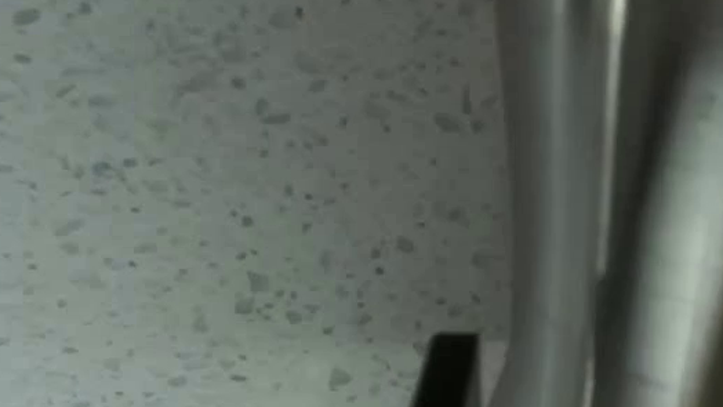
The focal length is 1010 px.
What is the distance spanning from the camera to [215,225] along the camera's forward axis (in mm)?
222

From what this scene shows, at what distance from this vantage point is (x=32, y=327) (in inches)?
9.00

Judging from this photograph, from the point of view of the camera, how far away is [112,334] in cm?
23.1

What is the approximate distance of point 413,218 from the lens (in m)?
0.224

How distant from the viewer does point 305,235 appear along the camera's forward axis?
224mm

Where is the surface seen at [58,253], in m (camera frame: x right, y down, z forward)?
(-0.060, 0.011, 0.222)

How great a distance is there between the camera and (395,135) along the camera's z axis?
0.708 feet

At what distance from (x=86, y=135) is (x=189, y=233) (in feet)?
0.091

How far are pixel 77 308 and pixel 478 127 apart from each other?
9.2 cm

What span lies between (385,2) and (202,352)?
0.088m

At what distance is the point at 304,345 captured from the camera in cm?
23.6

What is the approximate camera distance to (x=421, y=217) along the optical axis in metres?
0.224

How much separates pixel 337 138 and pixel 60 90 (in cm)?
5.2

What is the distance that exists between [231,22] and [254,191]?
0.035 m

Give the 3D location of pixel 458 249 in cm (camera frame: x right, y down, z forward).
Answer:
(2.2, 1.0, 22.8)

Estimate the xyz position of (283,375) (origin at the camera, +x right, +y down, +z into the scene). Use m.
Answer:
(-0.017, 0.040, 0.239)

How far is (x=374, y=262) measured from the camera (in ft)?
0.748

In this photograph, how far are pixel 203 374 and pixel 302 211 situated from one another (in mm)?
46
